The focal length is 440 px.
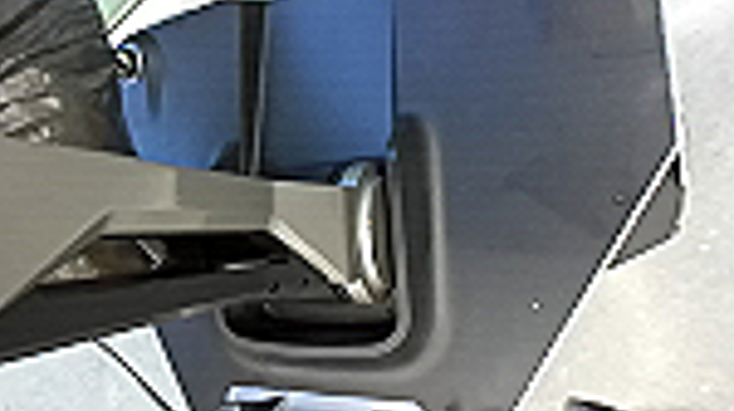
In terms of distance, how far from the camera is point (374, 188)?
0.358m

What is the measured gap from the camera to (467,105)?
0.397 m

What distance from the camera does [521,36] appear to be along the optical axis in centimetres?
39.0

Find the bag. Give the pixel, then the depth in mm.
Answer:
(31,61), 248 mm

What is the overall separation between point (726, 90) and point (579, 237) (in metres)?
0.390

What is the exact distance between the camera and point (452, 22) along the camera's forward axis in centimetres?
41.1

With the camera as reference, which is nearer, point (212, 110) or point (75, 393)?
point (212, 110)

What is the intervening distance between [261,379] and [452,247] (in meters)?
0.247

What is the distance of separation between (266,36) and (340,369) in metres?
0.381

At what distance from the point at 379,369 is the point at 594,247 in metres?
0.208

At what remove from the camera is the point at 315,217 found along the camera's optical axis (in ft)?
0.974

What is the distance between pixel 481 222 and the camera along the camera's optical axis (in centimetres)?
38.0

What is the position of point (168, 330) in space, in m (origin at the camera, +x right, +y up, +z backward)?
(-0.229, -0.145, -0.508)

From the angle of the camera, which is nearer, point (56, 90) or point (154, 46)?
point (56, 90)

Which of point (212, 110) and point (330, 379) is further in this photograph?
point (212, 110)

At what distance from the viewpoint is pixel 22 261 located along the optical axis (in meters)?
0.144

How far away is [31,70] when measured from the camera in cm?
24.8

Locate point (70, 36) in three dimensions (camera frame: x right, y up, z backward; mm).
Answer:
(-179, 102, -268)
